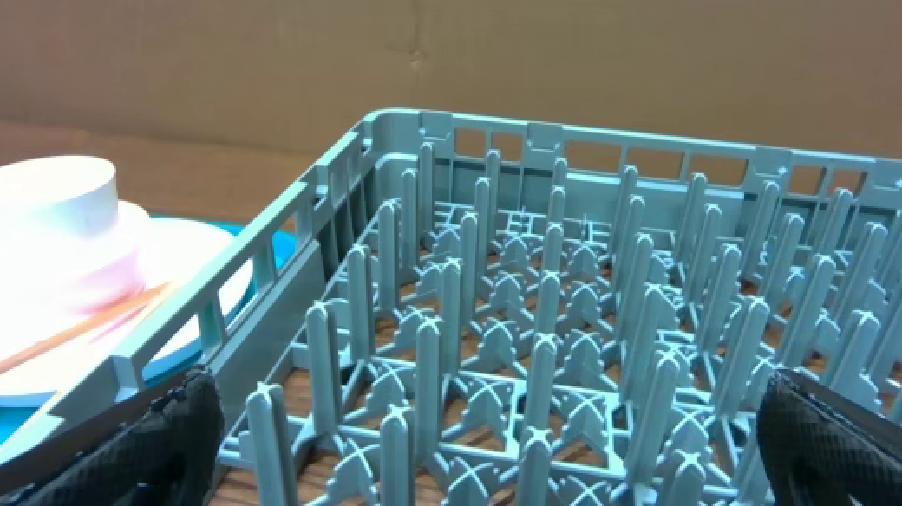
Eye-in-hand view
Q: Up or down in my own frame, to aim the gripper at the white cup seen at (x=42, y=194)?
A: Down
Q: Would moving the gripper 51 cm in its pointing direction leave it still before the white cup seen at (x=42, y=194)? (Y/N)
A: N
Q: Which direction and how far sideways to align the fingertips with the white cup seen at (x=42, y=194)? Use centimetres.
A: Left by 26 cm
